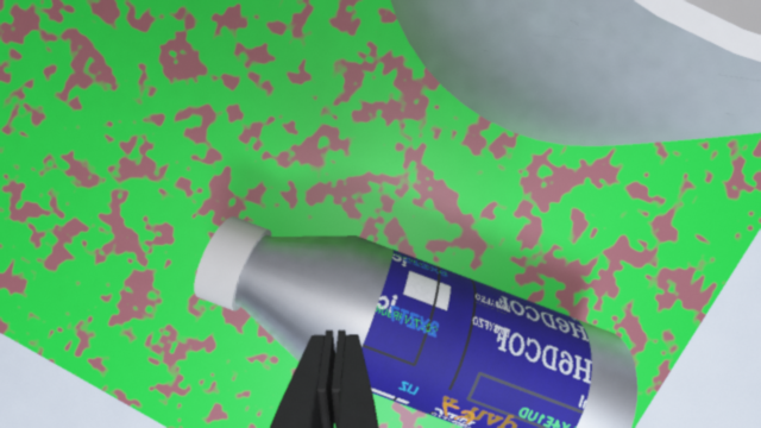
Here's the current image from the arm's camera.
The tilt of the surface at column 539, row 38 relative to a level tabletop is 88°.
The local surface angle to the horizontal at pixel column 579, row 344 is 52°.
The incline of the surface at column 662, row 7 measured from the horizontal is 0°.
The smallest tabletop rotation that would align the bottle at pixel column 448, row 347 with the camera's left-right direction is 21°.
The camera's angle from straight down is 3°.
